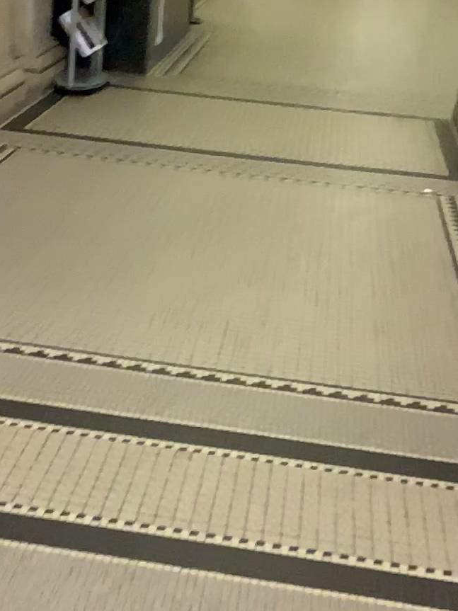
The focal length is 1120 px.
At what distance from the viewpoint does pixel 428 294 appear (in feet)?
14.7

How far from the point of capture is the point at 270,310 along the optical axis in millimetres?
4126

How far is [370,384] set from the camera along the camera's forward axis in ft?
11.8

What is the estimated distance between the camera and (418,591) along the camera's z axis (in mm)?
2547

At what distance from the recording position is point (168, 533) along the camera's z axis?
2664 millimetres

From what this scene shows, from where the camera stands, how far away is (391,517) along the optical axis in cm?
285

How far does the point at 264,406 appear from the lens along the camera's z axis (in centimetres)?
337

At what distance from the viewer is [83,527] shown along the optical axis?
2641 mm

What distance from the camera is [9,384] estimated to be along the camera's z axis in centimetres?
332
